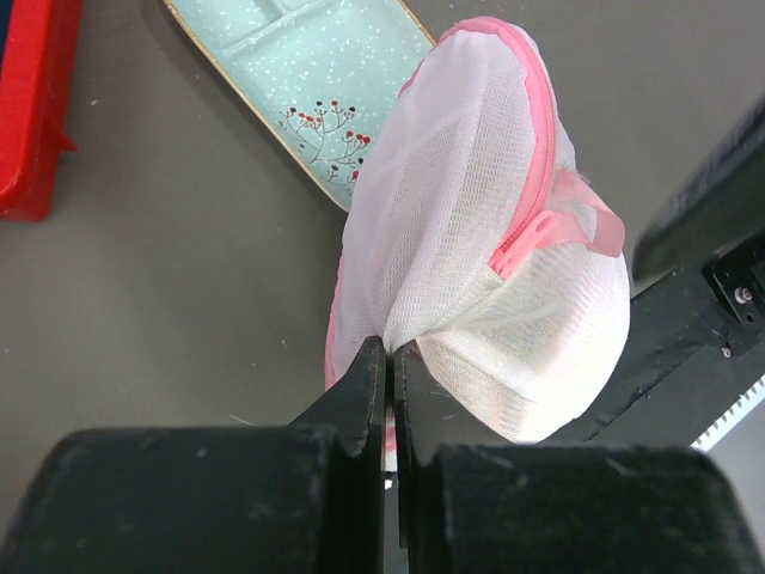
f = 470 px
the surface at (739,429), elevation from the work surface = 0.0 centimetres
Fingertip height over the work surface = 15.1 centimetres
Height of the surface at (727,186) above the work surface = 23.3 centimetres
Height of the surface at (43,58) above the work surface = 7.6 centimetres
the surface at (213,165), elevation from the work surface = 0.0 centimetres
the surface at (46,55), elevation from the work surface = 7.4 centimetres
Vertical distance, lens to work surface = 29.5 centimetres
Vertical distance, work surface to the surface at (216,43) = 1.7 centimetres
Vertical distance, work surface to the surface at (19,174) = 7.9 centimetres
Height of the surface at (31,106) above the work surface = 7.9 centimetres
